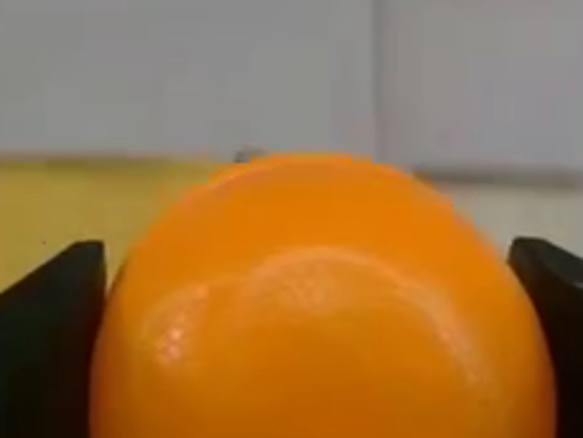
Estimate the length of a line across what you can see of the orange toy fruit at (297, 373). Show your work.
Real size ≈ 4.5 cm
Endpoints: (92, 373), (551, 373)
Size in pixels = 551 - 92 = 459 px
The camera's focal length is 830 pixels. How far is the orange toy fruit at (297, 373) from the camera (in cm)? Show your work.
Depth = focal length × real size / size in pixels = 830 × 4.5 / 459 = 8.1 cm
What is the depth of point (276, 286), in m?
0.077
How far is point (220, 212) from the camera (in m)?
0.086
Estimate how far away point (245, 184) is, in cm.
8.9
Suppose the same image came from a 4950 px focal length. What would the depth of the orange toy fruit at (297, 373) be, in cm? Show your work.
Depth = focal length × real size / size in pixels = 4950 × 4.5 / 459 = 48.5 cm
